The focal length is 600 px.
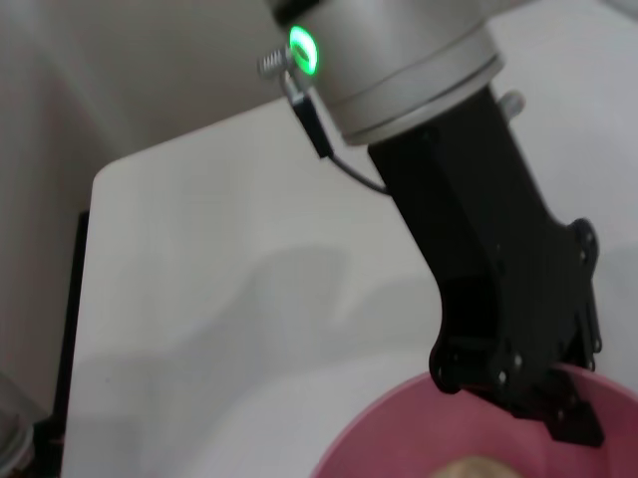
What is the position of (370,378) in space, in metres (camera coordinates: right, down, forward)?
(0.027, 0.085, 0.371)

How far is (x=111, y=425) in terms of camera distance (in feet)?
1.318

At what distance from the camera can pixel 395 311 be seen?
1.329ft

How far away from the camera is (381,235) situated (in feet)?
1.515

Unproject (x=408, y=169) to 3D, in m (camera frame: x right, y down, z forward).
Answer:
(0.031, -0.027, 0.227)

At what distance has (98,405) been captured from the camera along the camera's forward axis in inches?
16.45

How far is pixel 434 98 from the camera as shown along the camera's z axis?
214 millimetres

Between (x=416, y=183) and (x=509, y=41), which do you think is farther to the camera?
(x=509, y=41)

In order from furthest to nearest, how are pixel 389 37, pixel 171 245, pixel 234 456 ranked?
1. pixel 171 245
2. pixel 234 456
3. pixel 389 37

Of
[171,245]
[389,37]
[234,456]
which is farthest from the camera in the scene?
[171,245]

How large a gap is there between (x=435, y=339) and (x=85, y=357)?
0.261 m

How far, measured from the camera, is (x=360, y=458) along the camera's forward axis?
11.88 inches

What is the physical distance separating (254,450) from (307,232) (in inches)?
7.31

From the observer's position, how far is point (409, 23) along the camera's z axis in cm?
21.0

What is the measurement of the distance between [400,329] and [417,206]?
0.174 meters

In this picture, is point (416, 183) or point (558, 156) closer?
point (416, 183)

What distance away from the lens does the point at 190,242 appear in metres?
0.519

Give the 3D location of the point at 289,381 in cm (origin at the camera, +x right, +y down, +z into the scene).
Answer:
(-2.3, 9.0, 38.6)

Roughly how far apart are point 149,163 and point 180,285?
7.92 inches

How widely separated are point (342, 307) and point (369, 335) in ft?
0.108

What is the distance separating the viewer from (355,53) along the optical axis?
0.706ft

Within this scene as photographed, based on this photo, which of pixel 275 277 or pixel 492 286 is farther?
pixel 275 277

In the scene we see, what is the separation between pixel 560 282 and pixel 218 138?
0.454 m
